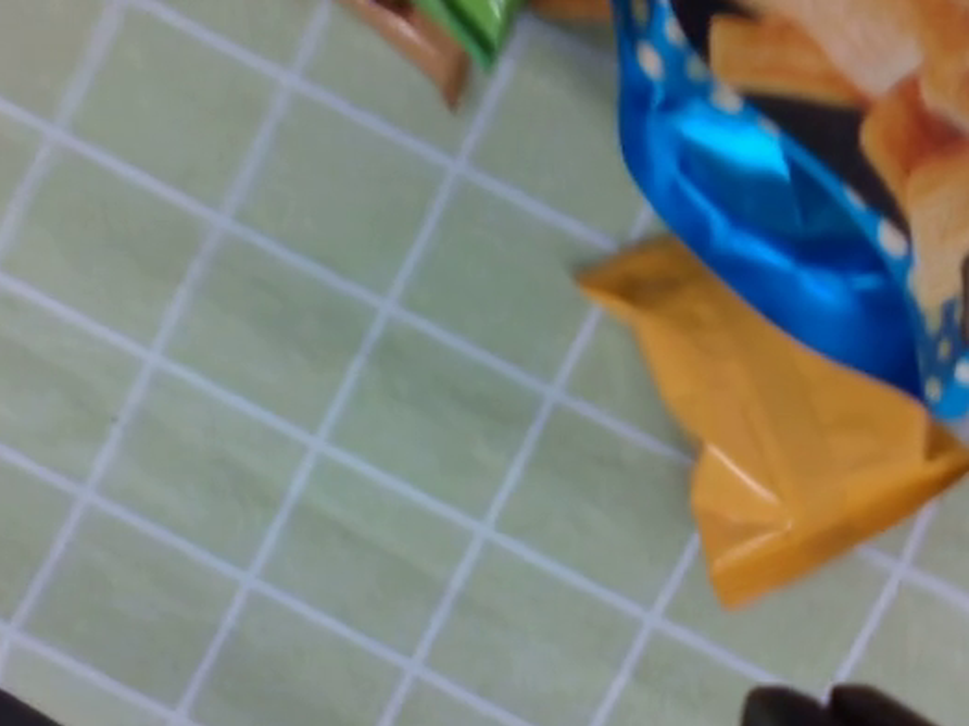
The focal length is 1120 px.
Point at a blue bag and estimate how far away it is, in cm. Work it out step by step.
Location: (764, 195)
Endpoints: (619, 66), (926, 375)
Size in the image = √((926 - 619)² + (375 - 66)²) = 436 px
Physical size ≈ 9.1 cm
Distance from the camera = focal length × physical size / size in the image = 1120 × 9.1 / 436 = 23.4 cm
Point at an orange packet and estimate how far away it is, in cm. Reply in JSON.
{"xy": [784, 445], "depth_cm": 26.5}
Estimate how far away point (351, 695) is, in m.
0.295
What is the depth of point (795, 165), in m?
0.227
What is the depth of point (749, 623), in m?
0.292
